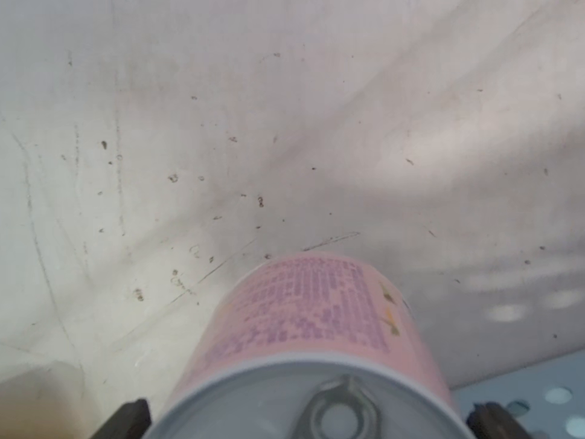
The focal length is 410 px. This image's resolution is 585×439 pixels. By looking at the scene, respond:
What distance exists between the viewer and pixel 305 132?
0.509 feet

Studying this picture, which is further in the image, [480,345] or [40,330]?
[40,330]

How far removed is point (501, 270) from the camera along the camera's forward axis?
0.157m

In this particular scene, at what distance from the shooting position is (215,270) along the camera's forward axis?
0.578ft

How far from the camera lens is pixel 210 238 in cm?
17.3

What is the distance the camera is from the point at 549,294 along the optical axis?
0.157 m

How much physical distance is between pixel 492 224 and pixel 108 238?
15.7 centimetres

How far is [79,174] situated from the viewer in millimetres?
174

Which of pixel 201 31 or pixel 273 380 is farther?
pixel 201 31

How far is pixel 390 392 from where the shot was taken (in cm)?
7.6

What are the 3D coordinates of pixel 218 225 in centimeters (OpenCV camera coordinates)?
(-3.0, 0.2, 17.1)

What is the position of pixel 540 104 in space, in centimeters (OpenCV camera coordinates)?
(8.9, -3.9, 14.0)

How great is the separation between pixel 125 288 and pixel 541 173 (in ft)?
0.577

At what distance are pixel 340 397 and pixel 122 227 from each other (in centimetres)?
13.2

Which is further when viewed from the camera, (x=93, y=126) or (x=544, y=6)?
(x=93, y=126)

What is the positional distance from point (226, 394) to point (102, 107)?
129 mm

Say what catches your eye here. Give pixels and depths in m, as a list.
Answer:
- pink can [305, 317]: 0.089 m
- table [372, 28]: 0.142 m

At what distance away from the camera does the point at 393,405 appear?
0.252ft
